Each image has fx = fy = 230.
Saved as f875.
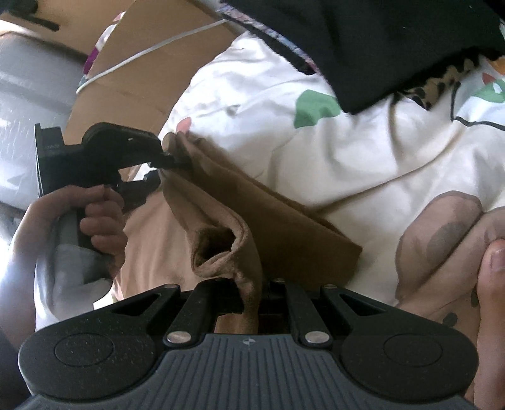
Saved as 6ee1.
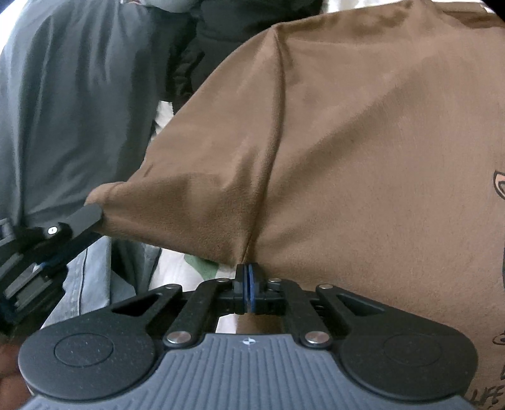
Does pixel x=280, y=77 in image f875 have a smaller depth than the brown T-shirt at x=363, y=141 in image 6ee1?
No.
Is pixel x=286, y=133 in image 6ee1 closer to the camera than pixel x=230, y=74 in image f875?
Yes.
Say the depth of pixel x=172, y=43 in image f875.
33.1 cm.
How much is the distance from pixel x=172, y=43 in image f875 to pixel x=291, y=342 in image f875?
47.1 cm.
